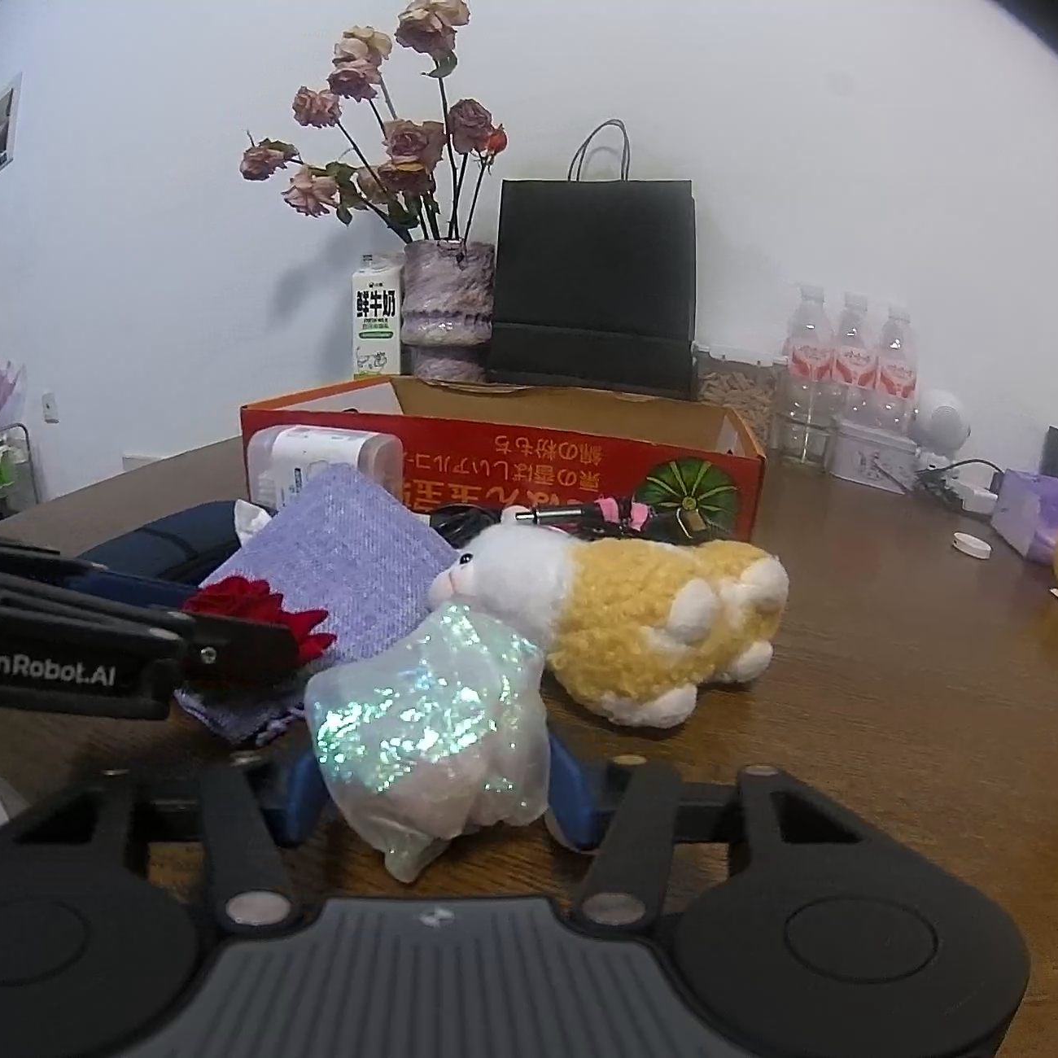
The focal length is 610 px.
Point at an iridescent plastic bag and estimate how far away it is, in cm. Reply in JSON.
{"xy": [430, 733], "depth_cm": 11.7}
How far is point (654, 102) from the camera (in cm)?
59.6
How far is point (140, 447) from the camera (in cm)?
131.1
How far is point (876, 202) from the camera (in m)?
0.514
